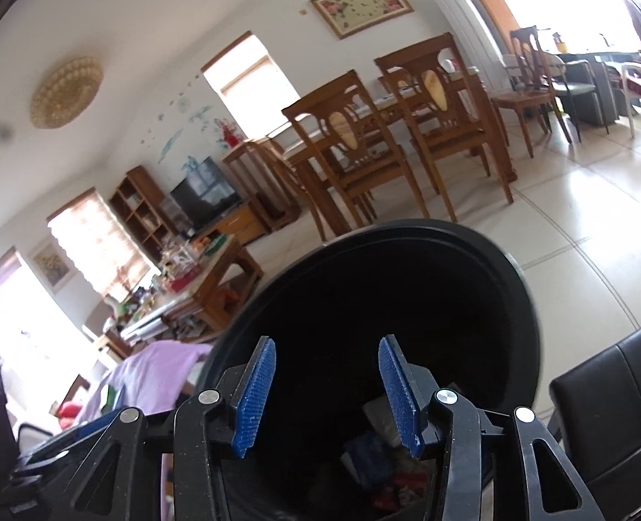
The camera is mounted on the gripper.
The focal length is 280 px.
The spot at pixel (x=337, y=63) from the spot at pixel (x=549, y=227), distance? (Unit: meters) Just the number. 2.88
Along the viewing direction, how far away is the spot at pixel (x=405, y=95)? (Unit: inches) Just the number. 49
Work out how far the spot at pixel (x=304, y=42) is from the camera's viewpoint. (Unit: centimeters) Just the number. 257
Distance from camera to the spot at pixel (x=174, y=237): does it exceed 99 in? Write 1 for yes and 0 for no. 1
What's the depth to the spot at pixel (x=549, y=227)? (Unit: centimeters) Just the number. 108
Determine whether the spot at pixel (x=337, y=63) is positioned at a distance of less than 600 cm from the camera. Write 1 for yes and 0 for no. 1
